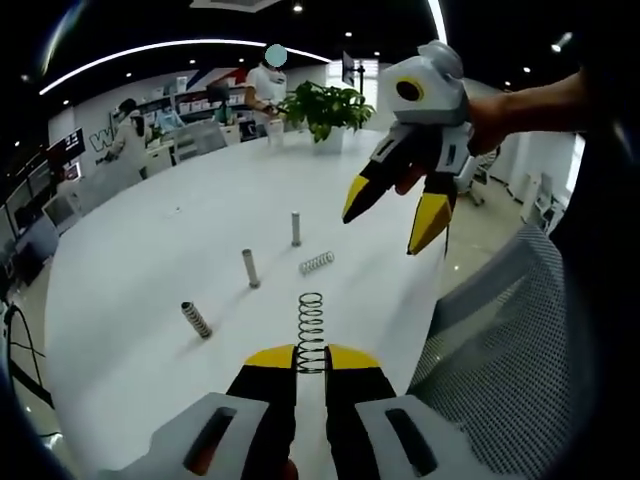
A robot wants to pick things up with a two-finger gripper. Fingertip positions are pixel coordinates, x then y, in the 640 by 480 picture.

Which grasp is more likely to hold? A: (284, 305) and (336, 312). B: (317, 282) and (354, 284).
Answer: A

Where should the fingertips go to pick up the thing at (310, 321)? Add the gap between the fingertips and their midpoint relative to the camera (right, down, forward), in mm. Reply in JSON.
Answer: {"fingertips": [[289, 308], [331, 309]], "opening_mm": 50, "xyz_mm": [-5, 71, 245]}

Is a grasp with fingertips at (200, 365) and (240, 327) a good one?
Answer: No

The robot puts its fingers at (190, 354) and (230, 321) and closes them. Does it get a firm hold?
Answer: No

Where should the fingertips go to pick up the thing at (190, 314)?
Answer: [[179, 340], [213, 304]]

